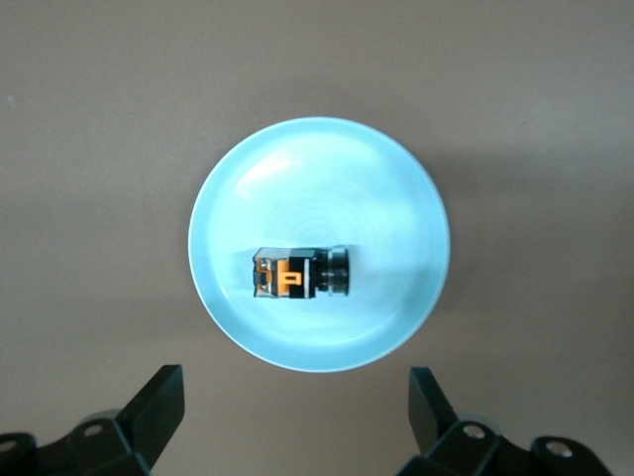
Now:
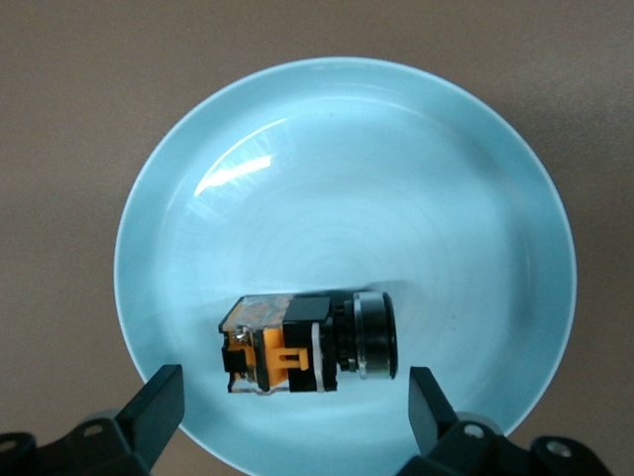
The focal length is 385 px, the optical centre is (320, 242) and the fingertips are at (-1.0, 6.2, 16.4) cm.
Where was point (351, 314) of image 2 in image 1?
[326, 259]
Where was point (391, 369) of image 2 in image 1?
[346, 290]
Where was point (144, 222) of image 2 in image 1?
[209, 198]
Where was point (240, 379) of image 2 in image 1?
[261, 289]
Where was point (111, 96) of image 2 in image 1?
[194, 122]
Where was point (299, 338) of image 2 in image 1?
[297, 266]
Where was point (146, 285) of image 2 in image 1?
[205, 235]
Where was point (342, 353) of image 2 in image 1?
[320, 278]
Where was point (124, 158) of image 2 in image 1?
[197, 158]
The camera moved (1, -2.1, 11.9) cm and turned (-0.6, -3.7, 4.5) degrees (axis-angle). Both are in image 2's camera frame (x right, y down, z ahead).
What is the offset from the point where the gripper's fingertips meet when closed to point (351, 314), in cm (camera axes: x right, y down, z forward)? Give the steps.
In image 1: (326, 259)
Lens distortion: small
Without the rotation = (326, 259) rotated by (0.6, 3.7, -4.5) degrees = (352, 254)
Disparity in y = 254 - 314 = -60 px
Pixels from centre = 254 - 242 = 12 px
Depth = (focal length × move down - pixels from centre × move ahead) / disparity = (385 × (-2.1) - 12 × 11.9) / (-60) = (-808.5 - 142.8) / (-60) = -951.3 / (-60) = 15.9 cm
Right of the camera = (x - centre x) × depth / focal length = (351 - 320) × 15.9 / 385 = 1.3 cm
Down from the camera = (y - centre y) × depth / focal length = (314 - 242) × 15.9 / 385 = 3.0 cm
From the fingertips = (right, down, depth) - fingertips = (1.3, 3.0, 15.9) - (-1.0, 6.2, 16.4) = (2.3, -3.2, -0.5) cm
Is that point where the fingertips would close? no
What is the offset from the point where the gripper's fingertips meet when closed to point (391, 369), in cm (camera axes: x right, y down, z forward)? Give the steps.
In image 1: (346, 290)
Lens distortion: small
Without the rotation = (346, 290) rotated by (0.6, 3.7, -4.5) degrees = (375, 283)
Disparity in y = 283 - 369 = -86 px
Pixels from centre = 283 - 242 = 41 px
Depth = (focal length × move down - pixels from centre × move ahead) / disparity = (385 × (-2.1) - 41 × 11.9) / (-86) = (-808.5 - 487.9) / (-86) = -1296.4 / (-86) = 15.1 cm
Right of the camera = (x - centre x) × depth / focal length = (391 - 320) × 15.1 / 385 = 2.8 cm
Down from the camera = (y - centre y) × depth / focal length = (369 - 242) × 15.1 / 385 = 5.0 cm
From the fingertips = (right, down, depth) - fingertips = (2.8, 5.0, 15.1) - (-1.0, 6.2, 16.4) = (3.8, -1.2, -1.3) cm
Is that point where the fingertips would close? maybe
